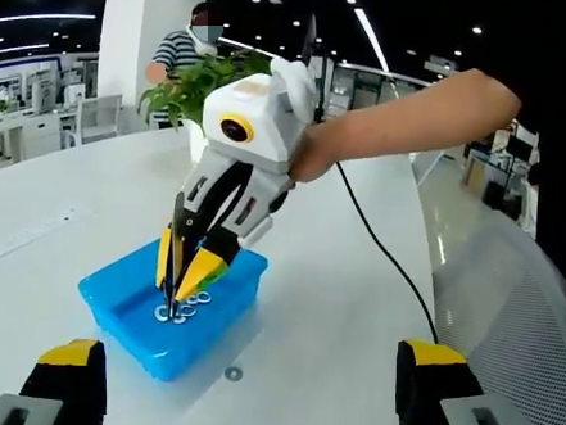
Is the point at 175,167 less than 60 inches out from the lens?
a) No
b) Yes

b

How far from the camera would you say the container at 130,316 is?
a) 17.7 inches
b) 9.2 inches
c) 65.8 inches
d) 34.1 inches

b

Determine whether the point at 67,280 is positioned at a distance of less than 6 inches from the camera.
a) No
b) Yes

a

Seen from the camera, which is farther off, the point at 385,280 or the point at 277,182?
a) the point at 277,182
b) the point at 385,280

b

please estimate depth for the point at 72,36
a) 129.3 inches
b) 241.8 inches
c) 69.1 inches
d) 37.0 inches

a

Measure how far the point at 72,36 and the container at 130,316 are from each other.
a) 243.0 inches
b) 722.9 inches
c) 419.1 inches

a

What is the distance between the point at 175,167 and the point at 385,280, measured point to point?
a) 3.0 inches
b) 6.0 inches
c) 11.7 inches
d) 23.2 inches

d

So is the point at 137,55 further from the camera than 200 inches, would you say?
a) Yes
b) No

b

